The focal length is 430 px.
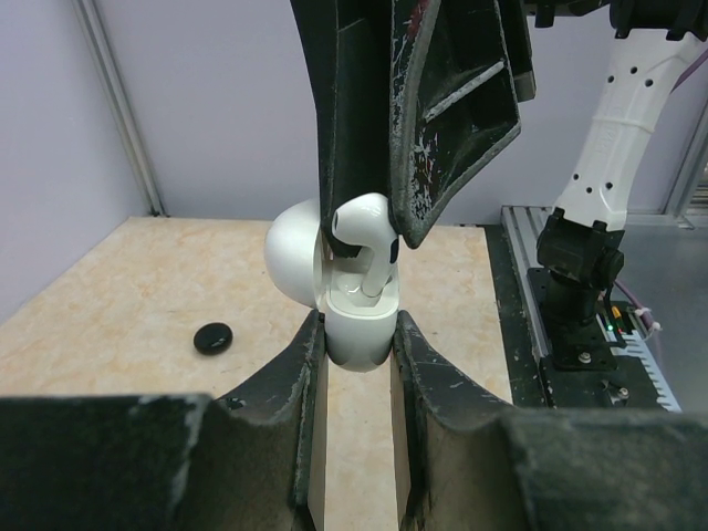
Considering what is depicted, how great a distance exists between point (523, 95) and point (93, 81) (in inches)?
33.68

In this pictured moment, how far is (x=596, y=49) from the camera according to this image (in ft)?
2.192

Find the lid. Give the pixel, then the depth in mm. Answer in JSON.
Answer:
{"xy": [291, 253], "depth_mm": 113}

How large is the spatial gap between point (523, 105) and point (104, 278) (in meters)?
0.754

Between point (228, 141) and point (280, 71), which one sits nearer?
point (280, 71)

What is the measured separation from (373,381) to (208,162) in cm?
59.4

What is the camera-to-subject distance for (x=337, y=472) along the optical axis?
1.351 feet

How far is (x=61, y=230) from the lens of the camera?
2.350 ft

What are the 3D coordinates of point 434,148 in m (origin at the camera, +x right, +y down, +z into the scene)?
(0.021, -0.033, 0.121)

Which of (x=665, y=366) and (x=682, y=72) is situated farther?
(x=665, y=366)

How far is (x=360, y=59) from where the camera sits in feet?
0.413

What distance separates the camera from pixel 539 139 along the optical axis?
29.71 inches

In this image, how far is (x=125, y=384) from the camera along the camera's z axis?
0.515 m

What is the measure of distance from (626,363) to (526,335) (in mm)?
116

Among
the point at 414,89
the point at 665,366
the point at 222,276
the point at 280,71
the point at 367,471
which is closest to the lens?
the point at 414,89

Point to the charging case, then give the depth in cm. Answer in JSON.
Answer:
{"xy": [356, 325], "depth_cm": 11.5}

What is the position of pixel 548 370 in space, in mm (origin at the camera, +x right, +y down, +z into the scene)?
(218, 120, 496)

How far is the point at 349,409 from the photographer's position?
472mm

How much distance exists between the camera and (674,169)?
75.0 centimetres
